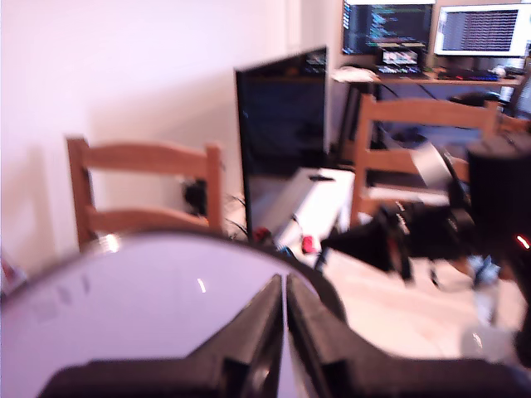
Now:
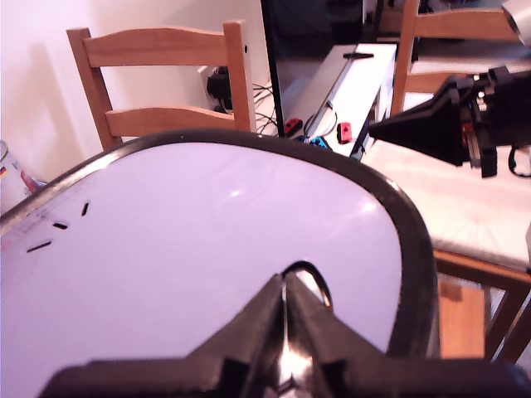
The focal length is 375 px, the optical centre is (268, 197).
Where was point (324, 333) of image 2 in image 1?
on the gripper
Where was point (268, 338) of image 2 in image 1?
on the gripper
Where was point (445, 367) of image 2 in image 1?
on the gripper
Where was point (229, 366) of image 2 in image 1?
on the gripper
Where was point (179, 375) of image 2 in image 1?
on the gripper
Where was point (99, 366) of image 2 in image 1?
on the gripper
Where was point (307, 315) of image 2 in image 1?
on the gripper
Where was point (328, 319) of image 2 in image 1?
on the gripper
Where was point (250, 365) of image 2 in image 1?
on the gripper
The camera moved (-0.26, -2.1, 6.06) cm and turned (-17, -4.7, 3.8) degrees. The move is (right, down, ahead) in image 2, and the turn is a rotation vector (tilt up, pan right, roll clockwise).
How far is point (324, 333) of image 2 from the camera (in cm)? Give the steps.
Same point in image 1: it moves with the camera, so can't triangulate
Depth by eye ≈ 8.9 cm
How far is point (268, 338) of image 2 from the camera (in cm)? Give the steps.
Same point in image 1: it moves with the camera, so can't triangulate
Depth by eye ≈ 9.4 cm
